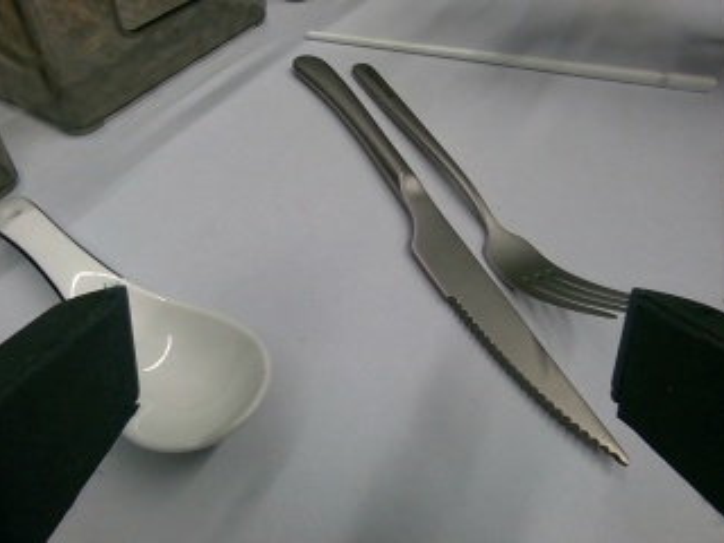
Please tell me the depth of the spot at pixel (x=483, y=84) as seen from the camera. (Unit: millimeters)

Roughly 282 millimeters.

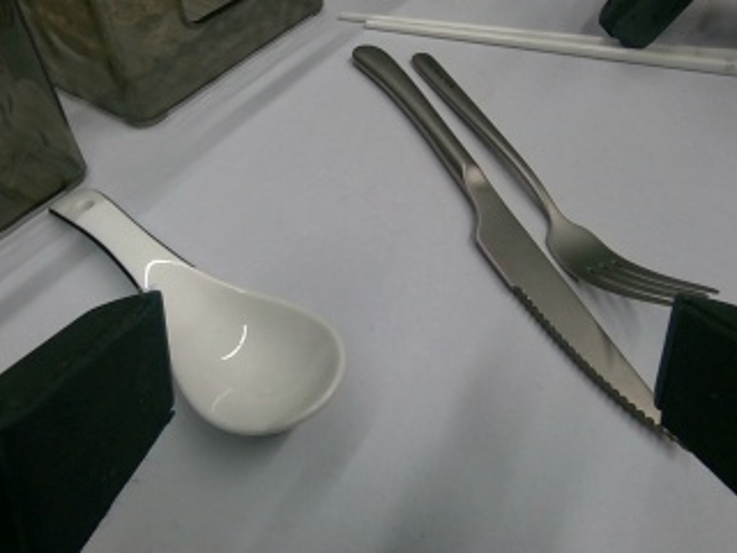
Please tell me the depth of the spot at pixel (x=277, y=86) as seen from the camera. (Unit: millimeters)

Roughly 249 millimeters.

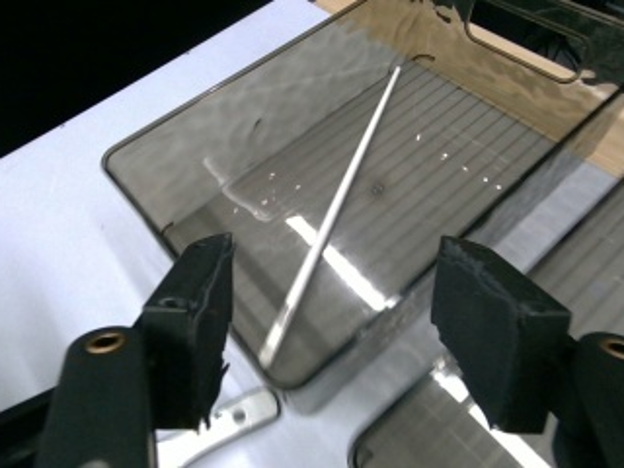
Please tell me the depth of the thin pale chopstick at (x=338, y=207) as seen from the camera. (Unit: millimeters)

Roughly 277 millimeters.

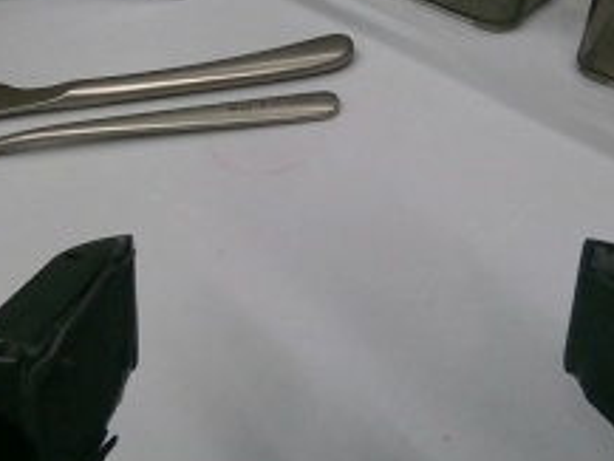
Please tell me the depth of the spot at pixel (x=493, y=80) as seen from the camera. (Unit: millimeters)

Roughly 218 millimeters.

